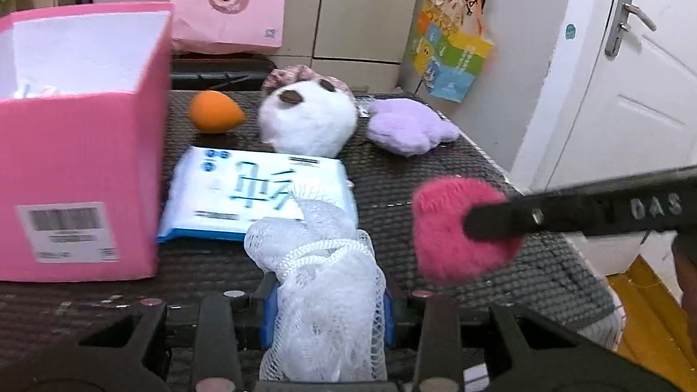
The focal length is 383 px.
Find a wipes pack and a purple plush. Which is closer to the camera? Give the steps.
Wipes pack: at (258, 192), depth ≈ 24.9 cm
Purple plush: at (409, 126), depth ≈ 35.3 cm
Compare the depths: 24.9 < 35.3
Closer: wipes pack
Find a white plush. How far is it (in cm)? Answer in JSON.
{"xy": [307, 118], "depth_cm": 29.4}
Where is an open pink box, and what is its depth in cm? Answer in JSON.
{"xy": [39, 159], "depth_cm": 13.4}
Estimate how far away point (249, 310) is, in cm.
10.6
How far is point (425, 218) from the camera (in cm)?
20.0
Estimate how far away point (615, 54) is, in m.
0.678
